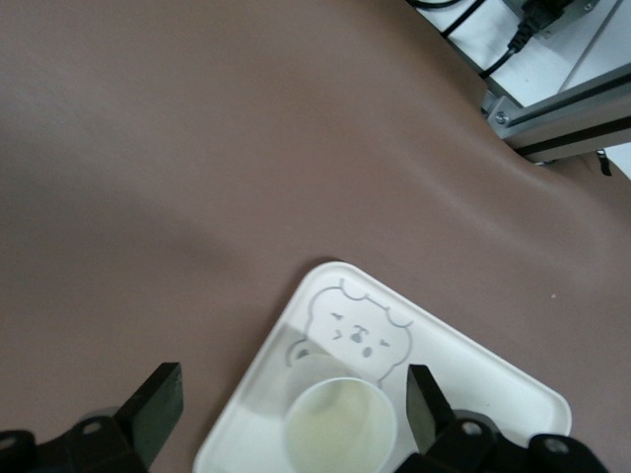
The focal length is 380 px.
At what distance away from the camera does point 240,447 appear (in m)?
0.308

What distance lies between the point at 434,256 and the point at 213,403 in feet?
0.751

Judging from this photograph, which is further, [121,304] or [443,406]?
[121,304]

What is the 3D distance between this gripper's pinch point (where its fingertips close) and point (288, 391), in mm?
168

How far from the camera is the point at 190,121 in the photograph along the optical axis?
303 mm

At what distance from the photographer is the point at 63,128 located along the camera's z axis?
0.933 feet

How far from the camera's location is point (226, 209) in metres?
0.311

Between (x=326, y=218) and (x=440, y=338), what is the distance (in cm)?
15.2

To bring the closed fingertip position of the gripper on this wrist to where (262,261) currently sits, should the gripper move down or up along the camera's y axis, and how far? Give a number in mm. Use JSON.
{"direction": "up", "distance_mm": 45}

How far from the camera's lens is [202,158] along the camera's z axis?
0.306 metres

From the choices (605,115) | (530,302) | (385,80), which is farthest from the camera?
(530,302)

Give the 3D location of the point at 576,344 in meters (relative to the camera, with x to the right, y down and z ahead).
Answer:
(0.261, 0.105, 0.384)

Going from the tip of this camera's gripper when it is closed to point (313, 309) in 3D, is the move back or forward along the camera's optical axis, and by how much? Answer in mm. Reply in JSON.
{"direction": "forward", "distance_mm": 159}

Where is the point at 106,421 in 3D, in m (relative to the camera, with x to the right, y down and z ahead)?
(-0.062, 0.053, 0.111)

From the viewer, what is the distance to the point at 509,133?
1.140ft

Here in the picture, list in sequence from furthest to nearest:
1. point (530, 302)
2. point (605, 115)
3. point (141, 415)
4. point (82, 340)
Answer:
point (530, 302) > point (82, 340) > point (605, 115) > point (141, 415)

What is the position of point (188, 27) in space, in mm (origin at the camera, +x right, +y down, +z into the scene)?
(-103, -170, 302)

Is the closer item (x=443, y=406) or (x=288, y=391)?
(x=443, y=406)

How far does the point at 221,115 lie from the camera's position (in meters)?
0.308

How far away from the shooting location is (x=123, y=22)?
292 mm

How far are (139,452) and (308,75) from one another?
0.294 meters

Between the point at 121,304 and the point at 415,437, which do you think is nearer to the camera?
the point at 415,437

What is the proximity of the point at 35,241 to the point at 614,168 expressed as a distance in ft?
1.739

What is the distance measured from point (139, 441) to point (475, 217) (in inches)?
12.81

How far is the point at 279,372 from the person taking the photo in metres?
0.317

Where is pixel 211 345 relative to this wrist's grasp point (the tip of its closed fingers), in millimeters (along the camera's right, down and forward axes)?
(-77, 23, 146)

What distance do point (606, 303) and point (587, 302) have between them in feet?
0.080
